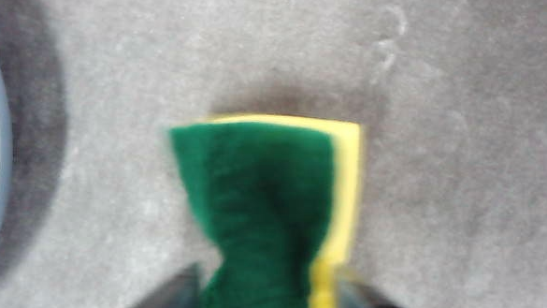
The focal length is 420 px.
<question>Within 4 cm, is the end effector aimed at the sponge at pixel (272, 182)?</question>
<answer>yes</answer>
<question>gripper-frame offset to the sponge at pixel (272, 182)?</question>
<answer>right by 0.2 cm, then up by 2.3 cm, then forward by 2.1 cm</answer>
